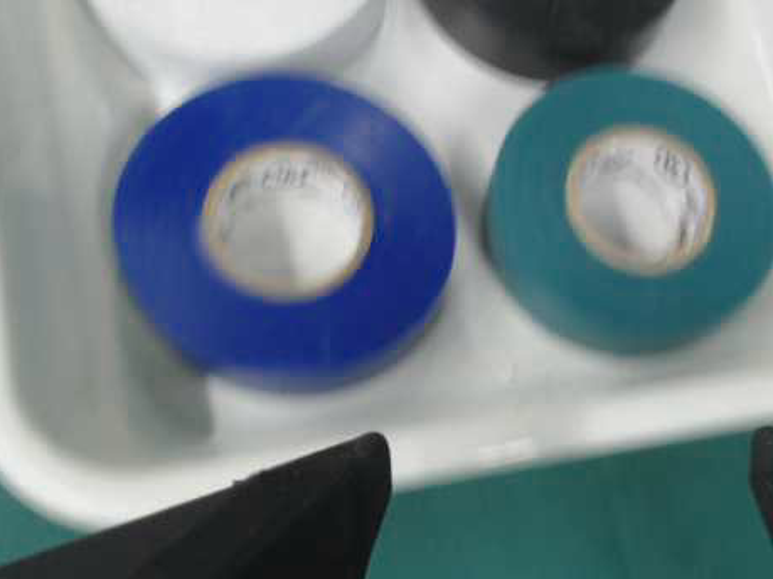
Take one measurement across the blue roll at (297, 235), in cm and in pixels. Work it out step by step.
Actual span ~ 7.5 cm
Edges: (114, 192), (449, 271)
Span in pixels = sqrt((449 - 114)**2 + (271 - 192)**2) = 344 px
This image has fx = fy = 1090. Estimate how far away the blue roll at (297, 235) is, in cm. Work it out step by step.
Depth = focal length * actual span / span in pixels = 1090 * 7.5 / 344 = 23.8 cm
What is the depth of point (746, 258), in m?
0.26
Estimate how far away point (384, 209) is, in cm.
25.1
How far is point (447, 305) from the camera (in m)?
0.27
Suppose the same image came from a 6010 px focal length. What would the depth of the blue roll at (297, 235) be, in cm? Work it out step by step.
Depth = focal length * actual span / span in pixels = 6010 * 7.5 / 344 = 131.0 cm
